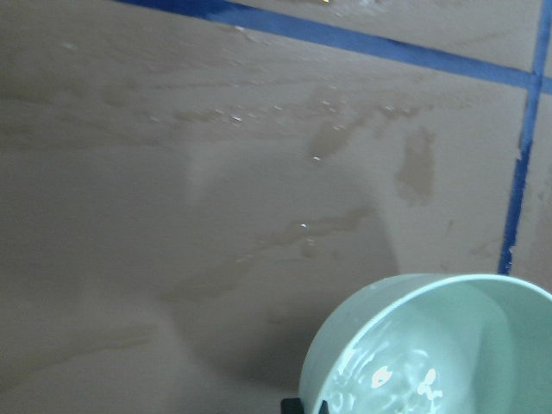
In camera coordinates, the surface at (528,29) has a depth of 23.4 centimeters.
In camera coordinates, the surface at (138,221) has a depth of 18.0 centimeters.
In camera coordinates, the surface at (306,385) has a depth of 15.8 centimeters.
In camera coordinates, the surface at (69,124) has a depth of 16.7 centimeters.
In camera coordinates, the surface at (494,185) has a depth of 24.0 centimeters.
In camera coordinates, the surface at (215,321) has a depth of 19.7 centimeters.
